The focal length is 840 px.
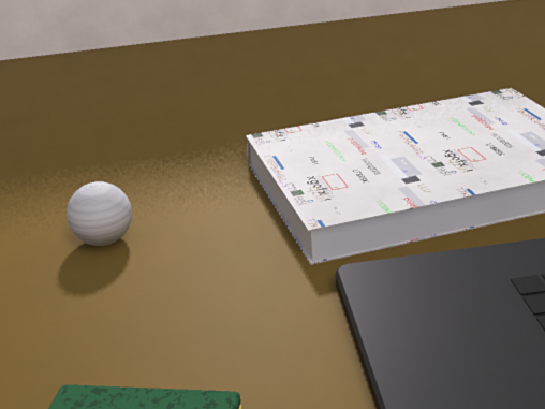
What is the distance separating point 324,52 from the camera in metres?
0.901

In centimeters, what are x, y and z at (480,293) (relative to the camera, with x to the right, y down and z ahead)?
(11.7, 5.0, 47.1)

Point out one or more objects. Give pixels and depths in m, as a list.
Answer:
- book (427,172): 0.577 m
- ball (99,214): 0.548 m

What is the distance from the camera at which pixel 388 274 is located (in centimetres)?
49.5

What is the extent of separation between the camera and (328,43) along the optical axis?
926 millimetres

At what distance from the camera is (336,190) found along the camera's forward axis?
1.850ft

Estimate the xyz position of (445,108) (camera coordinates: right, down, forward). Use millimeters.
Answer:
(140, -77, 673)

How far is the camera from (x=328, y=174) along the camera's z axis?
0.586 m

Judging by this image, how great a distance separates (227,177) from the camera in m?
0.651

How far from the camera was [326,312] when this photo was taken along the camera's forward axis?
1.596ft

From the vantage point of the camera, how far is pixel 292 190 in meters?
0.569
